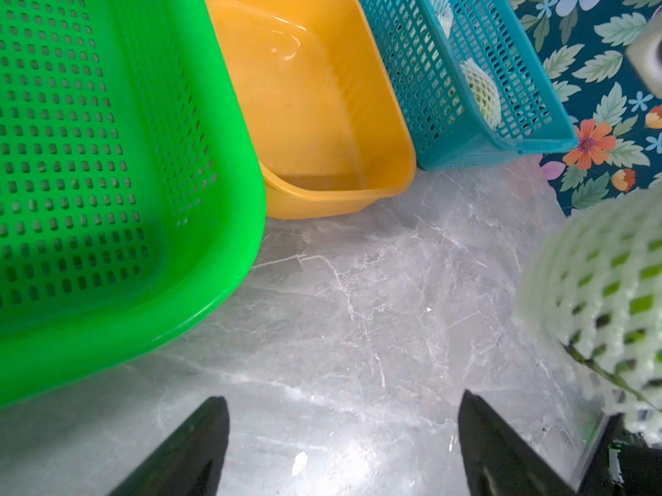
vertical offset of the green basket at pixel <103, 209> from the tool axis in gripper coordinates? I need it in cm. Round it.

Up by 2 centimetres.

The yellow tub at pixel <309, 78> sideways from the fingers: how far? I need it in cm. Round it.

Left by 4 centimetres.

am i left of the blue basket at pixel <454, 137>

Yes.

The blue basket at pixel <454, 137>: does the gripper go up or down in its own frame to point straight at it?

Up.

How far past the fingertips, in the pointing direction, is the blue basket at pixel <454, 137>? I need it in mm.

270 millimetres.

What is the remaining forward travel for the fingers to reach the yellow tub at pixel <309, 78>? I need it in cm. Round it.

31 centimetres.

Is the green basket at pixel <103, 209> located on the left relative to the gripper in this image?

Yes.

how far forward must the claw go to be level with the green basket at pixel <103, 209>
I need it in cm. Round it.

11 centimetres.

